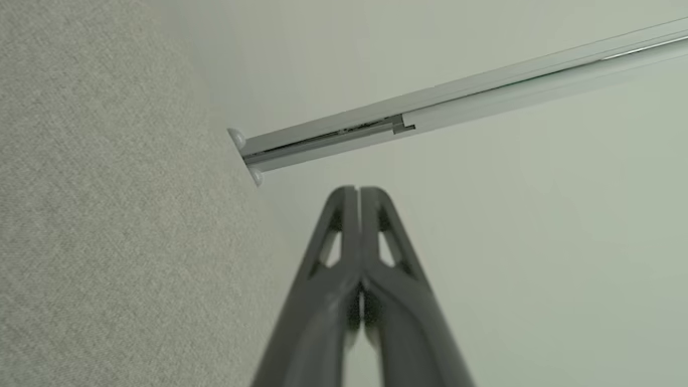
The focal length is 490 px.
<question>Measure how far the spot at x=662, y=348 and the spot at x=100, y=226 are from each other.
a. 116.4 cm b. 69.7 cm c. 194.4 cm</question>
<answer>a.</answer>
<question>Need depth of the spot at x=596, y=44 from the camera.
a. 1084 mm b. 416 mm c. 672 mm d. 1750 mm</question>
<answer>c.</answer>
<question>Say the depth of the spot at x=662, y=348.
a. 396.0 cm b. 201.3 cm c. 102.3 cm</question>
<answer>c.</answer>
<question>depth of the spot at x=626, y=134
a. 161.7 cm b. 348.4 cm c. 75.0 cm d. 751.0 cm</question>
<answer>c.</answer>
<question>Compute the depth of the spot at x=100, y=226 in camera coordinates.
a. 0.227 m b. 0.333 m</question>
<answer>a.</answer>
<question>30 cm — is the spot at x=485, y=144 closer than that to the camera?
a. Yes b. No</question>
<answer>b.</answer>
